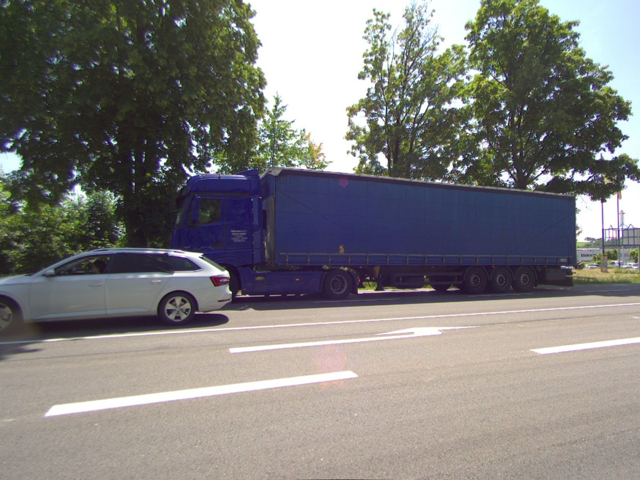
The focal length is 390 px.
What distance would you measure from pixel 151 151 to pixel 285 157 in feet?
25.2

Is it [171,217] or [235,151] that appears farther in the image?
[235,151]

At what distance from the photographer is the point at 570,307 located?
10092mm

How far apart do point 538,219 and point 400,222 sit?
22.3ft

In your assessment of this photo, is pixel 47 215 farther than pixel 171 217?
Yes

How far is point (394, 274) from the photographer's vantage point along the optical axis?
1475 cm

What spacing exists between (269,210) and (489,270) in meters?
9.02

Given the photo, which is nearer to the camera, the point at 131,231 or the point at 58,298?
the point at 58,298

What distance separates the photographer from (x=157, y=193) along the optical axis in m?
17.6

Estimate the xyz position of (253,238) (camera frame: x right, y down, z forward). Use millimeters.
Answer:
(-1973, -56, 11844)

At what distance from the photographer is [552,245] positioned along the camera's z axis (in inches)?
646

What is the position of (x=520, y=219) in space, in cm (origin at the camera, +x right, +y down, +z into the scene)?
(826, -80, 1575)

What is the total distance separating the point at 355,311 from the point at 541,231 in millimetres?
11124

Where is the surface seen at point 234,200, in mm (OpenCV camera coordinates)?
(-2997, -1334, 14072)

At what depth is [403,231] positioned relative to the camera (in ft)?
45.0

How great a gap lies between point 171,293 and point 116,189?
977 centimetres

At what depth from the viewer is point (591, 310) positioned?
9469 mm

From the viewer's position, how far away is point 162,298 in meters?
7.79

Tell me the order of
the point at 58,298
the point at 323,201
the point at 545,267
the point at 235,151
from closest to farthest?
the point at 58,298
the point at 323,201
the point at 545,267
the point at 235,151

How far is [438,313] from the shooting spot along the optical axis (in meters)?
9.21

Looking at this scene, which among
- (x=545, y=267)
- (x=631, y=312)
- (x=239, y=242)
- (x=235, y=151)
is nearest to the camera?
(x=631, y=312)

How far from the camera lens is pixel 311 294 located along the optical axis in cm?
1328

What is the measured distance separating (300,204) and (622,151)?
2433cm
